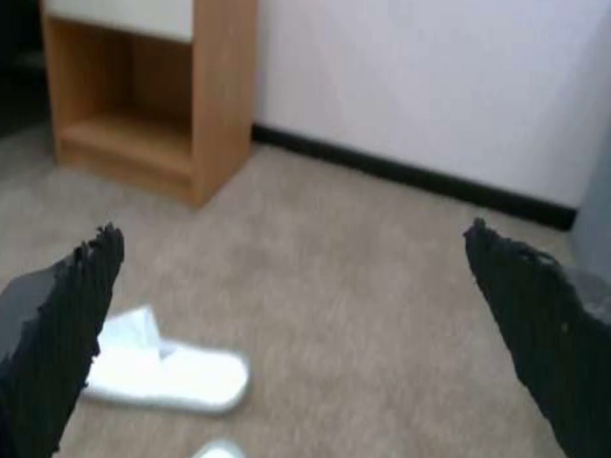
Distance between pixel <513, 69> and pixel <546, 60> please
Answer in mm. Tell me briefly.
Straight line: 64 mm.
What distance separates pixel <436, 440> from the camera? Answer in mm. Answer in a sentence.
It's about 576 mm away.
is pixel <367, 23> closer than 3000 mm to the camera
yes
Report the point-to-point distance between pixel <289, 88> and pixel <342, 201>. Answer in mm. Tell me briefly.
314 mm or so.
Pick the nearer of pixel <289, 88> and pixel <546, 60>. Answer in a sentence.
Pixel <546, 60> is nearer.
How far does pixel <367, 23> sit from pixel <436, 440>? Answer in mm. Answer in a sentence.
That's roughly 789 mm.
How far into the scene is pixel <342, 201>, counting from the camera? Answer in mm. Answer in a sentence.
Pixel <342, 201> sits about 1067 mm away.
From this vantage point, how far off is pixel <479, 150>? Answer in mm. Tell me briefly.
Estimated at 1113 mm.
